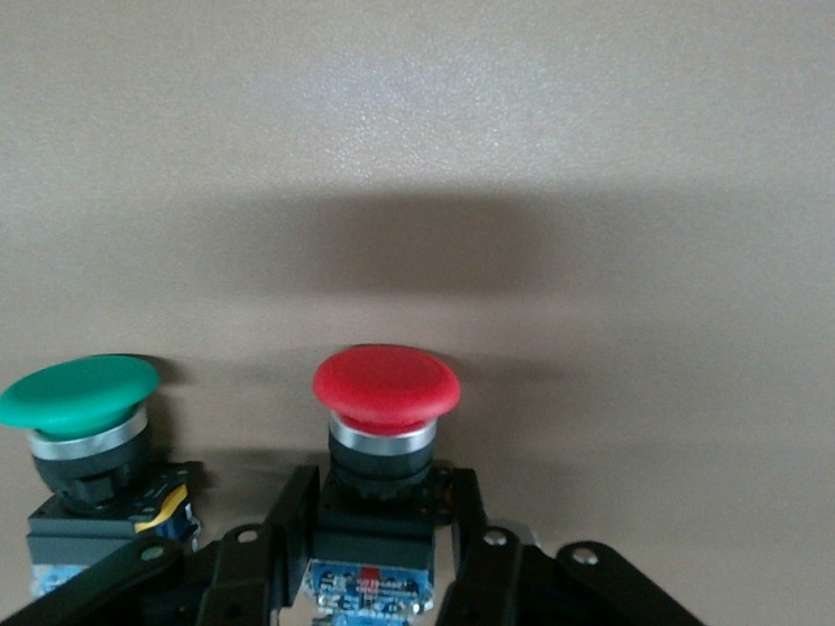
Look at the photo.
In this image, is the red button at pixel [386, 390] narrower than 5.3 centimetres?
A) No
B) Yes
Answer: B
